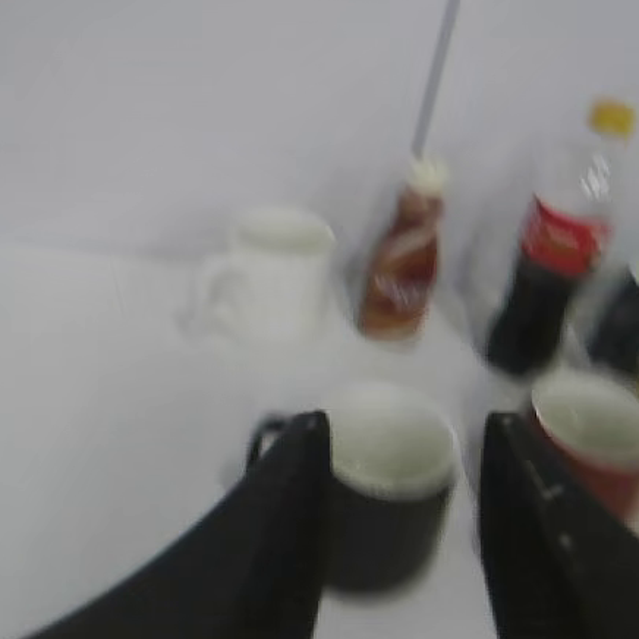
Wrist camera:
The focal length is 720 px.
- How far does the hand need to go straight ahead to be even with the cup at pixel (386, 523)? In cm, please. Number only.
= 19.1
- The cup at pixel (386, 523): how far above or below the gripper axis, as the wrist camera sees it? In cm, please. Number only. Positive means up.
= -17.5
- How far is the cup at pixel (386, 523) laterally from where the fingertips are? In cm, please. Number only. Positive means right.
= -0.6
